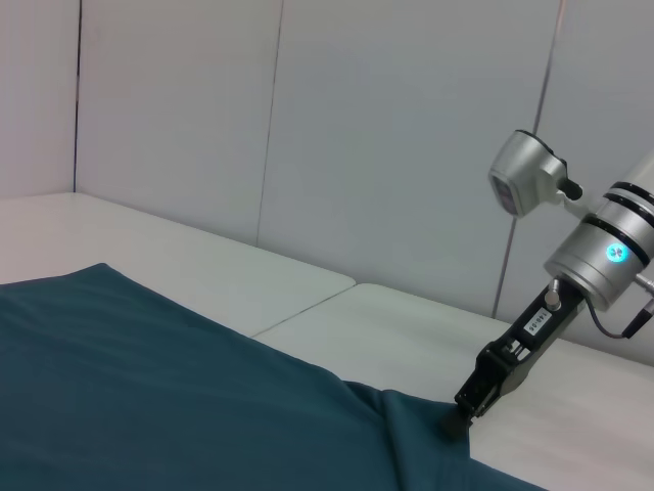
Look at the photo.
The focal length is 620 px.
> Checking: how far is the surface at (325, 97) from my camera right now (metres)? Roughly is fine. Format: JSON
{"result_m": 0.88}
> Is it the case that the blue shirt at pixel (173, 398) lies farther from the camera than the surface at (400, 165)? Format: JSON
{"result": false}
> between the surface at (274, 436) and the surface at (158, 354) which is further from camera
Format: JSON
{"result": "surface at (158, 354)"}
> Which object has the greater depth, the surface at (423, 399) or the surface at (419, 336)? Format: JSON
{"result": "surface at (419, 336)"}
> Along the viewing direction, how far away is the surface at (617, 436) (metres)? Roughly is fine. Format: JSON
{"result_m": 0.56}
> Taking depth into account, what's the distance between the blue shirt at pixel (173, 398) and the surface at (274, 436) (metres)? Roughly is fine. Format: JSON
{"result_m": 0.09}
